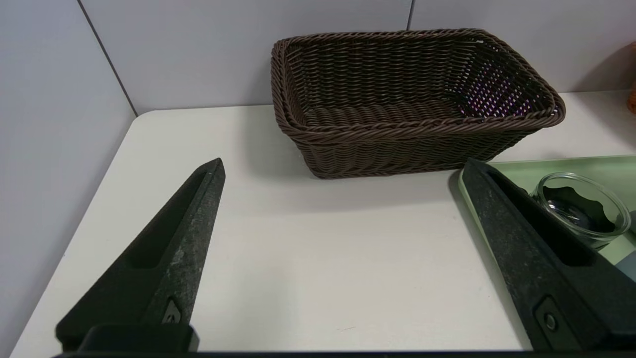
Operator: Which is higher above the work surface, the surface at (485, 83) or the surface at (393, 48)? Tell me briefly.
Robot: The surface at (393, 48) is higher.
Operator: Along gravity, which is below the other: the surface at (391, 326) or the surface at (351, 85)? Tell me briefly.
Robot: It's the surface at (391, 326).
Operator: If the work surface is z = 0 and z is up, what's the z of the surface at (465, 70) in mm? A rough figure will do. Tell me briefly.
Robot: Its height is 57 mm.
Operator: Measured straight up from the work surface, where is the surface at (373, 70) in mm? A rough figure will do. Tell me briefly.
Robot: It's 61 mm up.
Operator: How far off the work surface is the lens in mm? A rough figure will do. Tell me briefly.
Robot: It's 290 mm up.
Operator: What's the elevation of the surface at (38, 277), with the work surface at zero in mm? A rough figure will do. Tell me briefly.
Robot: It's 0 mm up.
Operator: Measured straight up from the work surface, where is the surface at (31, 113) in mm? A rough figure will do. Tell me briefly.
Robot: Its height is 112 mm.
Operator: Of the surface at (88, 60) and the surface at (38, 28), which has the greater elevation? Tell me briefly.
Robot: The surface at (38, 28) is higher.
